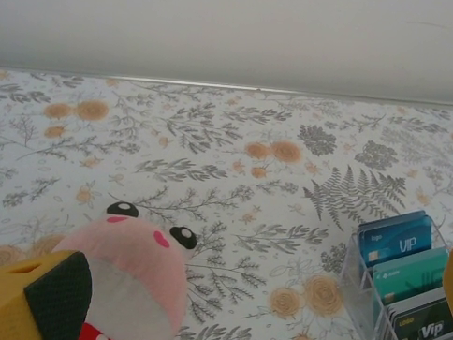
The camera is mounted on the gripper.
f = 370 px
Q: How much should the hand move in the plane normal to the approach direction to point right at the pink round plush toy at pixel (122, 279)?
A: Left: 3.9 in; down: 5.3 in.
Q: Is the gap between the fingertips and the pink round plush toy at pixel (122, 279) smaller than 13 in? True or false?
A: True.
